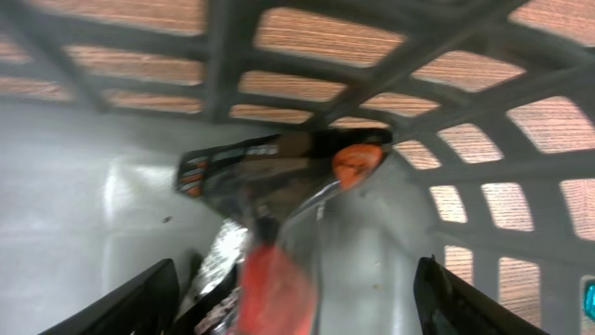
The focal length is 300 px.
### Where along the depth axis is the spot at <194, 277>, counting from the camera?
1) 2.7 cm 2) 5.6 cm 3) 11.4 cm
3

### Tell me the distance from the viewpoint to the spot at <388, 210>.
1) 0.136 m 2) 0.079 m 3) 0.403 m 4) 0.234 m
1

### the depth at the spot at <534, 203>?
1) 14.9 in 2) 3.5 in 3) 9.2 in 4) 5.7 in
2

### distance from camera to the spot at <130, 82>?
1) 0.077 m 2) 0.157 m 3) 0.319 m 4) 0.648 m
1

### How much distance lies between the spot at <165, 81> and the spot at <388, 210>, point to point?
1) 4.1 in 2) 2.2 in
1

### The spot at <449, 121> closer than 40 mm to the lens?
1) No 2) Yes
1

